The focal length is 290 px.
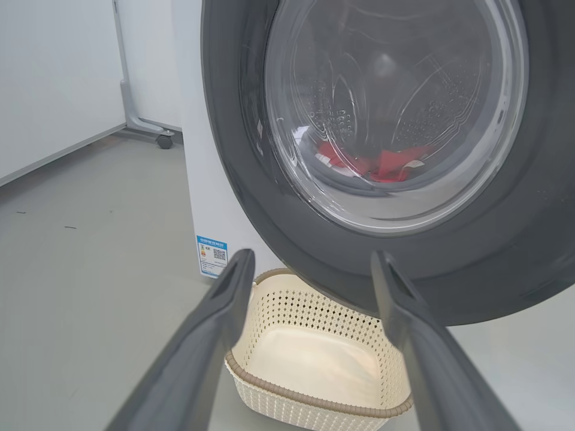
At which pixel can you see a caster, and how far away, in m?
(165, 141), 1.153 m

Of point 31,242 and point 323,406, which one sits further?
point 31,242

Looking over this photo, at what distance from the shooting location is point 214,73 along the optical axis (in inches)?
14.90

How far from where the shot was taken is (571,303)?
0.666 metres

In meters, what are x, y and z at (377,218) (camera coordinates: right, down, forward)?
(0.132, 0.005, 0.419)

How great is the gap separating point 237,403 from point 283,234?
0.899 feet

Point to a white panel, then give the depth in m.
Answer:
(24,90), 0.822 m

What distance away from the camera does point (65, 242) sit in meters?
0.709

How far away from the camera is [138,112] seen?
1.175 metres

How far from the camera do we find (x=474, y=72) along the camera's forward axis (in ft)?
1.097

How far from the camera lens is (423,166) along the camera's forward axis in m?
0.415

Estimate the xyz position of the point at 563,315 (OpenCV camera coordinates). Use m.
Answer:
(0.681, 0.248, 0.627)

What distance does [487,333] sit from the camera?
0.577 metres

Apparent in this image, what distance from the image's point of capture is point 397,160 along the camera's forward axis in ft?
1.415

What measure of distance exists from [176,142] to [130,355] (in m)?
0.869

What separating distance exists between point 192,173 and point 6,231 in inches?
21.42

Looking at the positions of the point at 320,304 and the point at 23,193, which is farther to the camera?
the point at 23,193

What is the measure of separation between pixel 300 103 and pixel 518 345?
0.661 m

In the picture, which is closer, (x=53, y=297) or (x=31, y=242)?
(x=53, y=297)
